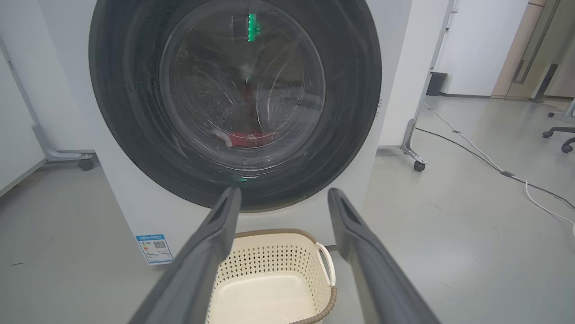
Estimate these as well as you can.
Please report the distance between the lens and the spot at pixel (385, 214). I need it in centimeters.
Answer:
80.6 cm or so.
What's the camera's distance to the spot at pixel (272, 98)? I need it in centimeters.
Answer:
It's 43.8 cm away.
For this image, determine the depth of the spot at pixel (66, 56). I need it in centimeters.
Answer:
That's 30.1 cm.
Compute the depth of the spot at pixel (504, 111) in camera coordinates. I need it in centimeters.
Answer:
Maybe 238.4 cm.
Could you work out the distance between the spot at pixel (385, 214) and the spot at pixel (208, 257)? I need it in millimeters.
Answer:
I get 838 mm.
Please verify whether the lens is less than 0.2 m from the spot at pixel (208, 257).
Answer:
Yes
